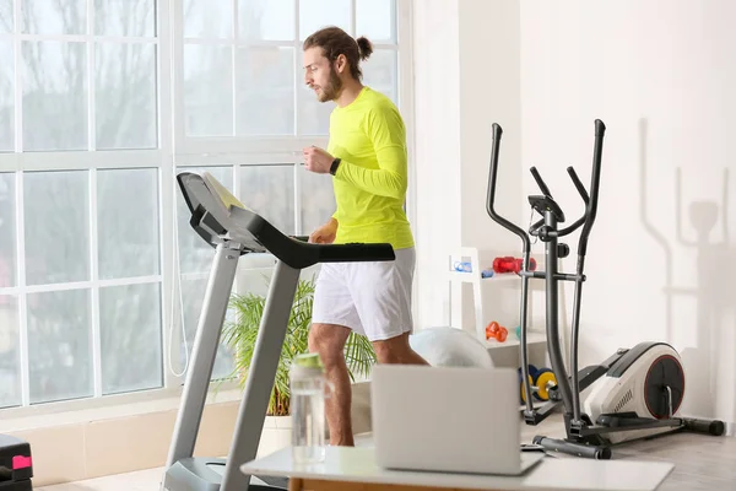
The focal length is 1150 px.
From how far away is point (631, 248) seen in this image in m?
5.46

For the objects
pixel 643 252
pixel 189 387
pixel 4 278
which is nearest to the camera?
pixel 189 387

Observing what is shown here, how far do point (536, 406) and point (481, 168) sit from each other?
1205mm

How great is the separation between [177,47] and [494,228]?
6.11ft

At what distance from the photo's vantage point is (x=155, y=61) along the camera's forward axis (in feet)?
16.3

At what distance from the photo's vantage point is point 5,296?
4.58 m

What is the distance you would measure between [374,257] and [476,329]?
8.53 feet

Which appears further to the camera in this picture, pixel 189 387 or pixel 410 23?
pixel 410 23

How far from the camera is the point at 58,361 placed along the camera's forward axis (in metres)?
4.73

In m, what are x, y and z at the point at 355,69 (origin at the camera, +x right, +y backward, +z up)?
(-0.04, -4.03, 0.61)

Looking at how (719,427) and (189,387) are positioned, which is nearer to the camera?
(189,387)

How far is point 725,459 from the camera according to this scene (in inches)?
183

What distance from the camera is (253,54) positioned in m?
5.25

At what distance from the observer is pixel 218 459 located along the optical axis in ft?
12.0

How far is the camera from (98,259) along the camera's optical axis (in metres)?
4.81

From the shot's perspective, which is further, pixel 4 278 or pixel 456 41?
pixel 456 41

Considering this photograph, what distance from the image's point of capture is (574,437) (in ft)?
15.8

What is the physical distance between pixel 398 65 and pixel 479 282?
1.18 meters

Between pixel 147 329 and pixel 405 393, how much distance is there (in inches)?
118

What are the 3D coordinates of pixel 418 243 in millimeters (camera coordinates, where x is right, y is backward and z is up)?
(261, -5918, 9)

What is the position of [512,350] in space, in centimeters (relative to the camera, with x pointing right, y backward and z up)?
(72, -580, -53)

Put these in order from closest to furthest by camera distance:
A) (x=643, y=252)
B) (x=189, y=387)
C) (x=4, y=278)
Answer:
(x=189, y=387)
(x=4, y=278)
(x=643, y=252)

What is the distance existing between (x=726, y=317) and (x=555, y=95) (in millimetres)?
1435
